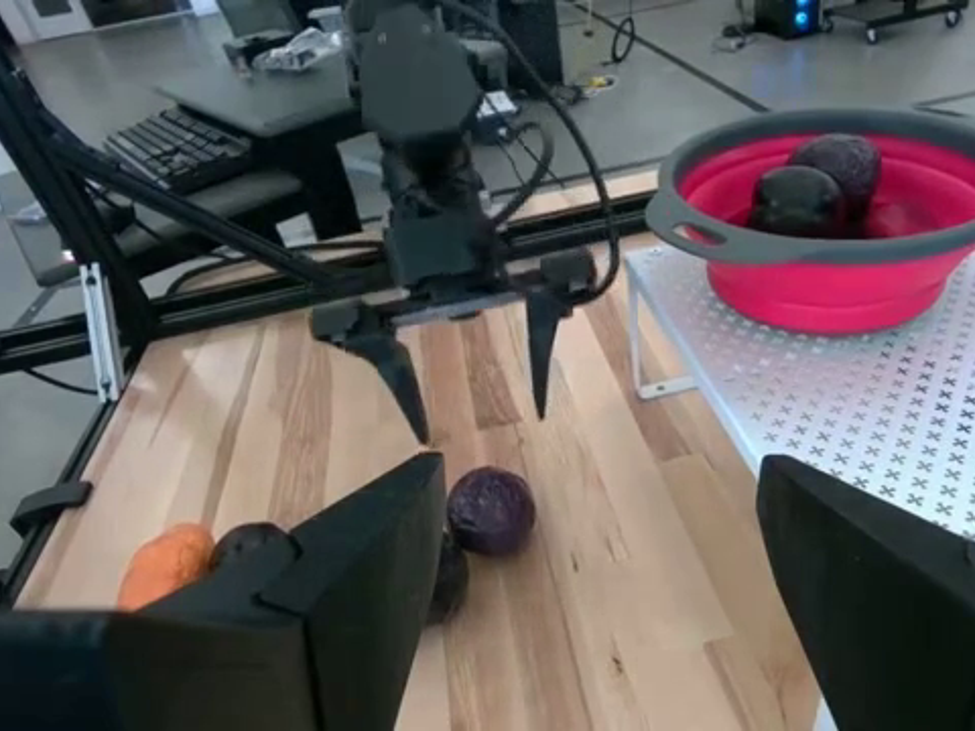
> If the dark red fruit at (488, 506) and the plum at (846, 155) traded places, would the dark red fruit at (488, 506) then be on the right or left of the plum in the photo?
Right.
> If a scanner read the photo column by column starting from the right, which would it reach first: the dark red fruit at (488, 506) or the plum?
The plum.
